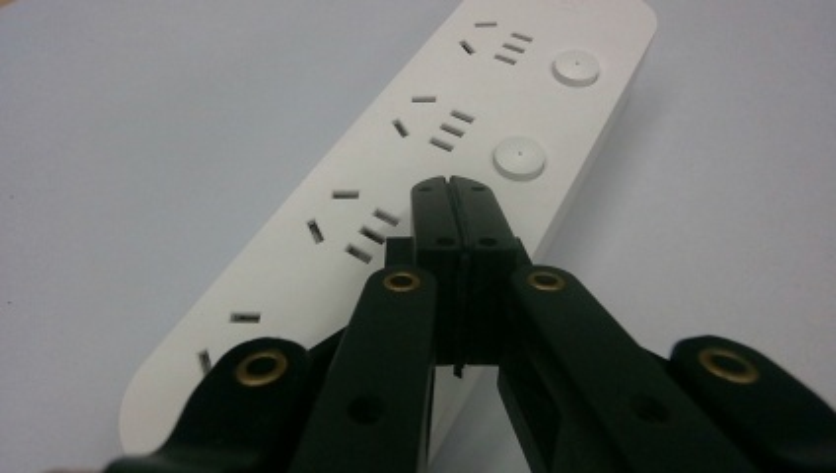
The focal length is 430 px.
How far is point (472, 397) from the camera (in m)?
0.123
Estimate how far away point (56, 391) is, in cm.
13.3
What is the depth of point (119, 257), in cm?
15.6
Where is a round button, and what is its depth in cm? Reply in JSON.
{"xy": [517, 160], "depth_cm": 12.1}
